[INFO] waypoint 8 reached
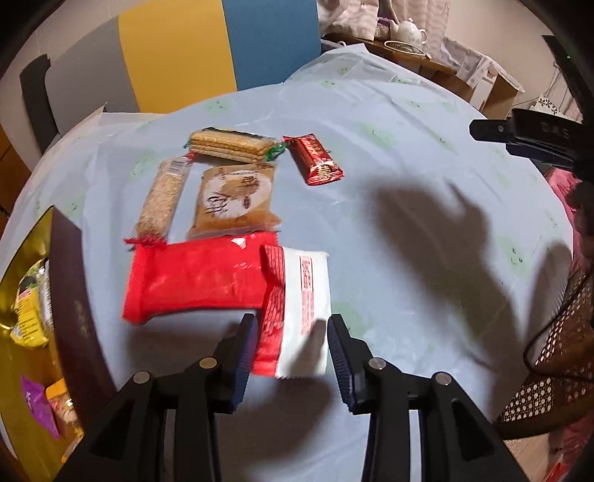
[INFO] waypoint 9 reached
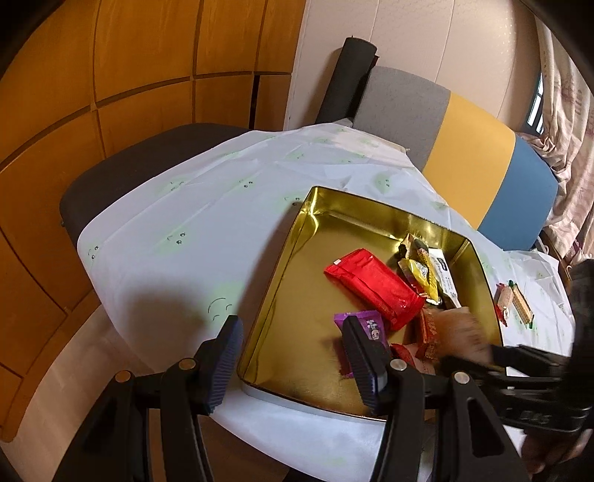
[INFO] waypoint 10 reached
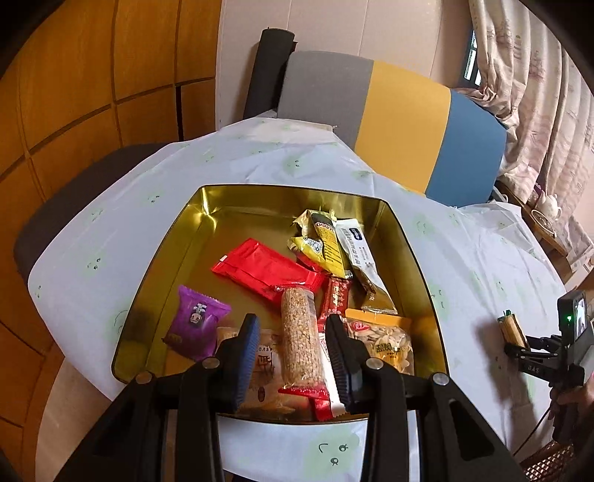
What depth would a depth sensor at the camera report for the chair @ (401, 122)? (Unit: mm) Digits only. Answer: 756
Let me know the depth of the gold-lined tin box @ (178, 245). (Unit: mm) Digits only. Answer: 249
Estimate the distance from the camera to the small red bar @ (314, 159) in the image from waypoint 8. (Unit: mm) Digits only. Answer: 195
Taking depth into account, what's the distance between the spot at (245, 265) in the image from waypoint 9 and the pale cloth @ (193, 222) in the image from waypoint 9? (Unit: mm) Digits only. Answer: 107
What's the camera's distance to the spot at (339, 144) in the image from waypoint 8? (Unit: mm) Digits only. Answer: 231
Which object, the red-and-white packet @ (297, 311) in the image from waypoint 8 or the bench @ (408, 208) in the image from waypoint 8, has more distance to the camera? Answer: bench
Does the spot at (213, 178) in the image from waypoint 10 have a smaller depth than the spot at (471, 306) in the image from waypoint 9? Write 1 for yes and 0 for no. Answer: 0
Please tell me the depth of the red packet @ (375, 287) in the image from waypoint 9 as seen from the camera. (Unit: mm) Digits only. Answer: 240
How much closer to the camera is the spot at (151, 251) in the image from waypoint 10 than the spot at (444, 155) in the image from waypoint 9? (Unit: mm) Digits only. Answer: 476
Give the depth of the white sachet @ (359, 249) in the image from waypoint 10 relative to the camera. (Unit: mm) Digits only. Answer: 285
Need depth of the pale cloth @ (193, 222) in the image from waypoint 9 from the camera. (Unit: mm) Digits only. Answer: 294
